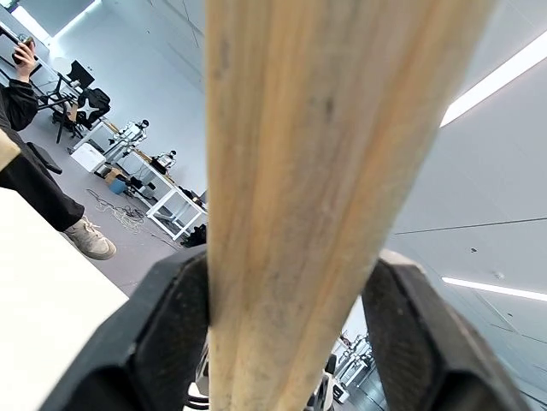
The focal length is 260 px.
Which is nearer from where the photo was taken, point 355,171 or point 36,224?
point 355,171

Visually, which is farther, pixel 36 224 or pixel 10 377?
pixel 36 224

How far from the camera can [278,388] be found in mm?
92

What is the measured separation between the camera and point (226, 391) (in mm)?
100

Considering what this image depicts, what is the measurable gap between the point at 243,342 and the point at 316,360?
25 mm

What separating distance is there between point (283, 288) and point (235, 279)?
0.54 inches

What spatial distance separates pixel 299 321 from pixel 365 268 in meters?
0.025

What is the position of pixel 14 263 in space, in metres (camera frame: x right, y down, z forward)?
(-0.427, 0.061, 0.410)

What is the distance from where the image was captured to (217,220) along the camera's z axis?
0.065m

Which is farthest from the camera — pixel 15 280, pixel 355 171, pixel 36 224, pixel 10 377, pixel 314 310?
pixel 36 224

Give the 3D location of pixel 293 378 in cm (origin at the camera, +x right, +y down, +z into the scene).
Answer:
(0.4, 5.2, 8.9)

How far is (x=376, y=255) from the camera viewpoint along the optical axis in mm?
66

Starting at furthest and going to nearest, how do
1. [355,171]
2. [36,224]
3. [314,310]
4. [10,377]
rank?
1. [36,224]
2. [10,377]
3. [314,310]
4. [355,171]

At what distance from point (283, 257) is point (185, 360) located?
3.8 centimetres

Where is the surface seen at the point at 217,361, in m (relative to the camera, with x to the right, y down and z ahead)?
(-0.022, 0.048, 0.091)

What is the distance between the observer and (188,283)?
7.0 cm

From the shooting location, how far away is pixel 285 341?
80 millimetres

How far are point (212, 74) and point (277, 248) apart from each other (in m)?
0.040

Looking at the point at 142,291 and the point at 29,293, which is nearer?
the point at 142,291

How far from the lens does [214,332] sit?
8.5 centimetres

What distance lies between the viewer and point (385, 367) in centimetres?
7.2

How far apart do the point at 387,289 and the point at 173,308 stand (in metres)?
0.055

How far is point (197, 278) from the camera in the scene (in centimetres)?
7.5
